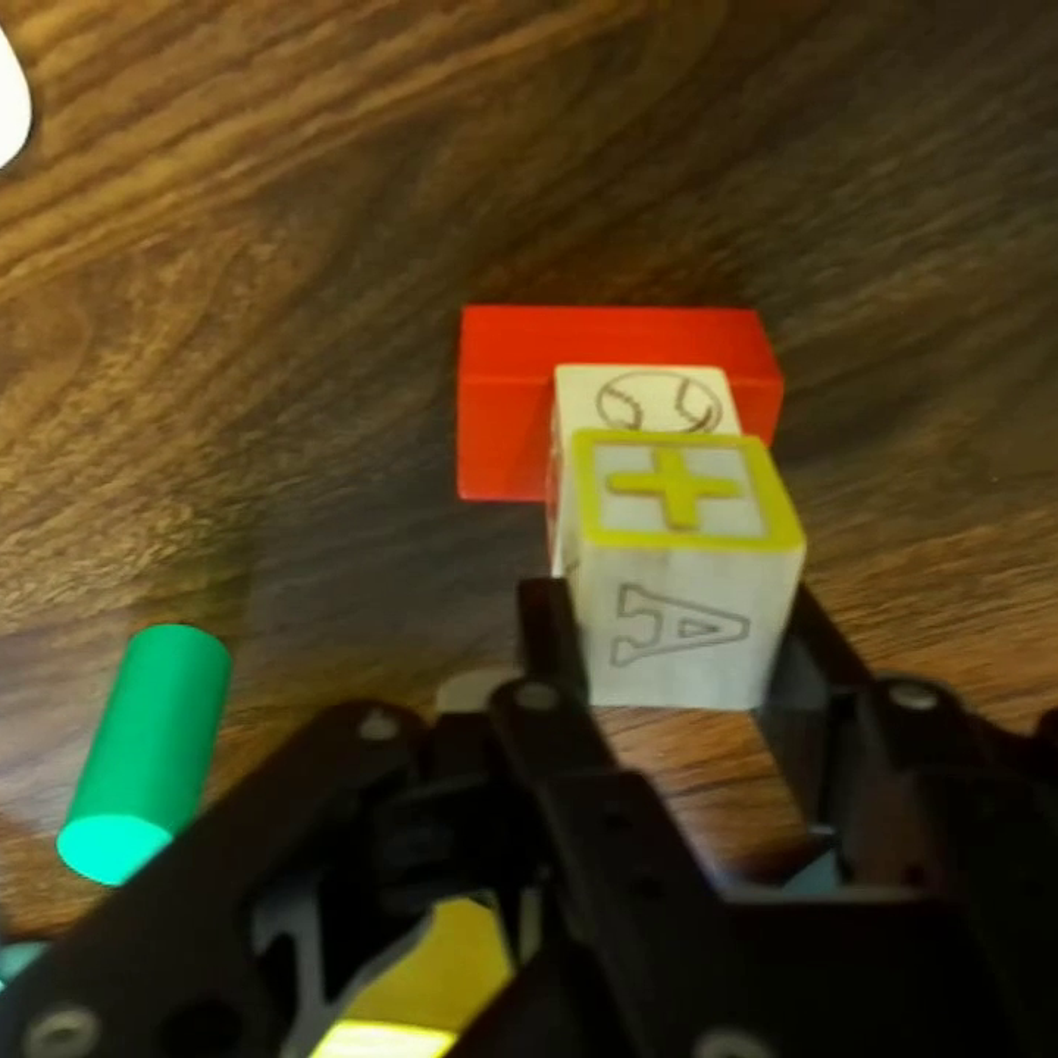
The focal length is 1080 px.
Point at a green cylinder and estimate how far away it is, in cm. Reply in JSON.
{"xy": [150, 754], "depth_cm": 24.8}
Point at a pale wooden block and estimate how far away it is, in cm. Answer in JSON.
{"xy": [647, 398], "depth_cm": 18.3}
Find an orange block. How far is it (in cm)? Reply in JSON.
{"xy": [522, 340], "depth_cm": 20.5}
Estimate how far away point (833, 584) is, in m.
0.267
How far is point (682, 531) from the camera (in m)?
0.145
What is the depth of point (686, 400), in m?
0.183
